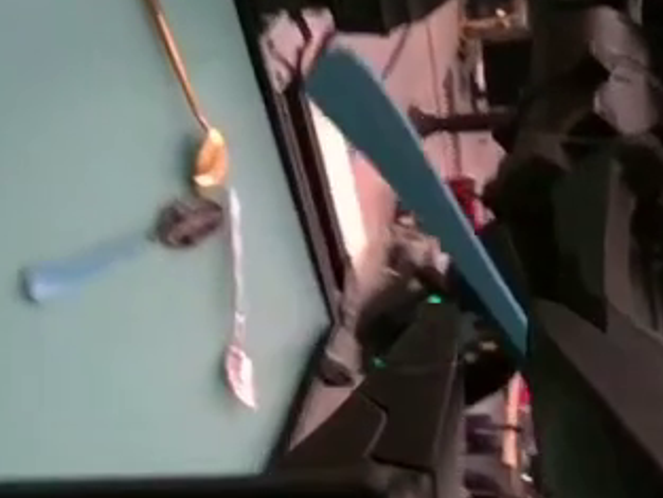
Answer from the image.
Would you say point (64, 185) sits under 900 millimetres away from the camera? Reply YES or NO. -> YES
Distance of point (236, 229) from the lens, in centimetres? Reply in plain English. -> Point (236, 229) sits 57.2 centimetres from the camera.
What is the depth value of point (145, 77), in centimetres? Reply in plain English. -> From the lens, point (145, 77) is about 45.8 centimetres away.
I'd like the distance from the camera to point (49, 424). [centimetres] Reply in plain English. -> The distance from the camera to point (49, 424) is 38.3 centimetres.
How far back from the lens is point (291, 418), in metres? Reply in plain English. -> Point (291, 418) lies at roughly 0.671 metres from the camera.
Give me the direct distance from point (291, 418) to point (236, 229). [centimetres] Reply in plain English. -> Going straight from point (291, 418) to point (236, 229) covers 20.5 centimetres.
